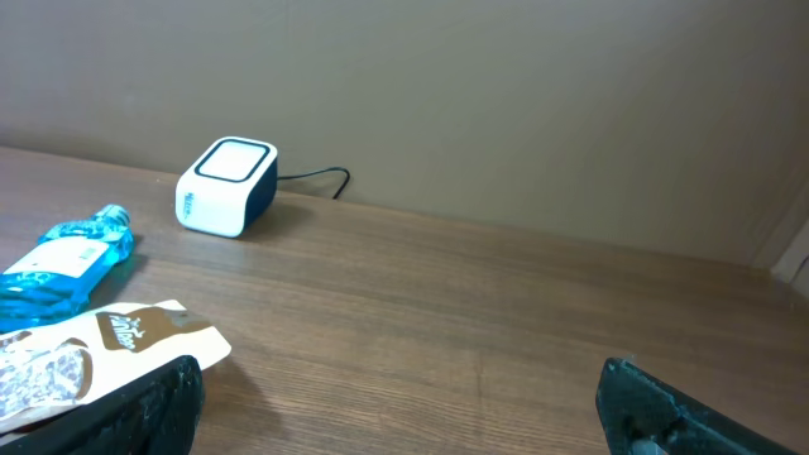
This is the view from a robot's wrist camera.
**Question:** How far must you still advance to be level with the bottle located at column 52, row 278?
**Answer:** 0.208 m along the approach axis.

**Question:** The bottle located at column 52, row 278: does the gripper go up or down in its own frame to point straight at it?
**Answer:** It's down in the gripper's frame.

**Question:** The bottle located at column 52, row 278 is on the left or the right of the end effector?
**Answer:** From what I can see, left.

